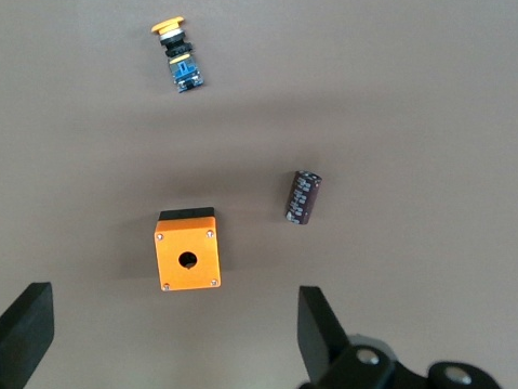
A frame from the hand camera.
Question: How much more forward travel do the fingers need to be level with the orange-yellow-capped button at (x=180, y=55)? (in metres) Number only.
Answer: 0.314

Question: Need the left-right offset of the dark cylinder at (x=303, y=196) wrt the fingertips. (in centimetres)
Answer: right by 13.2

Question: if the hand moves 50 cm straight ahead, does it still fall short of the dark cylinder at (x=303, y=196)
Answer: No

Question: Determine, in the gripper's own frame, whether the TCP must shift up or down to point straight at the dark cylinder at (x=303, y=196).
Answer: down

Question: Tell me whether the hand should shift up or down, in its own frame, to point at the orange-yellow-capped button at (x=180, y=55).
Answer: up

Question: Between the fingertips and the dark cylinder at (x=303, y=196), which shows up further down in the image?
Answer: The fingertips

